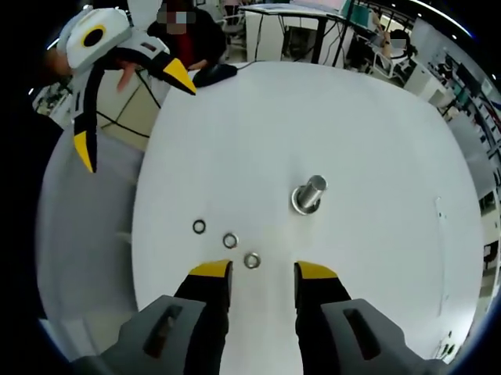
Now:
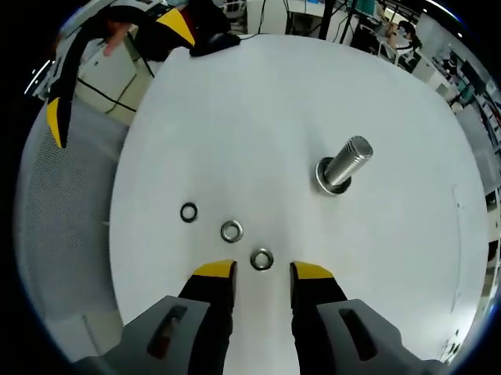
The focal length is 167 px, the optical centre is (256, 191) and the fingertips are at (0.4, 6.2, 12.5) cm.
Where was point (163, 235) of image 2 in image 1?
[179, 243]
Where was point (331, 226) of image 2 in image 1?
[305, 237]
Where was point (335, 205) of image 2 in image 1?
[308, 221]
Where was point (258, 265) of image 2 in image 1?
[249, 264]
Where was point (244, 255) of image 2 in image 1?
[239, 256]
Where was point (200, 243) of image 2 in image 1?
[208, 249]
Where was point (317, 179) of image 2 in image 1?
[293, 203]
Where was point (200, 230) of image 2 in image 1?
[208, 239]
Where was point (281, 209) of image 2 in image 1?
[267, 225]
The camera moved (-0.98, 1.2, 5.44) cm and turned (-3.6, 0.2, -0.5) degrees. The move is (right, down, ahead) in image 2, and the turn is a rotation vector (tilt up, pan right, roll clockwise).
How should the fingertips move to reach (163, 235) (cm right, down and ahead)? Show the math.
Match in image 1: (179, 243)
Lens distortion: too large to triangulate
Depth by eye: about 13.5 cm
Right of the camera: about -8.7 cm
Down from the camera: about 4.1 cm
Offset = (right, down, depth) - fingertips = (-8.7, 4.1, 13.5) - (0.4, 6.2, 12.5) = (-9.1, -2.1, 1.0) cm
Would the fingertips close on that exact spot? no
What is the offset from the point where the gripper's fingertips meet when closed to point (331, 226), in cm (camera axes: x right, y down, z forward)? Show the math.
Match in image 1: (305, 237)
Lens distortion: too large to triangulate
Depth by eye: about 13.7 cm
Right of the camera: about 6.8 cm
Down from the camera: about 3.1 cm
Offset = (right, down, depth) - fingertips = (6.8, 3.1, 13.7) - (0.4, 6.2, 12.5) = (6.4, -3.1, 1.2) cm
Would the fingertips close on that exact spot? no
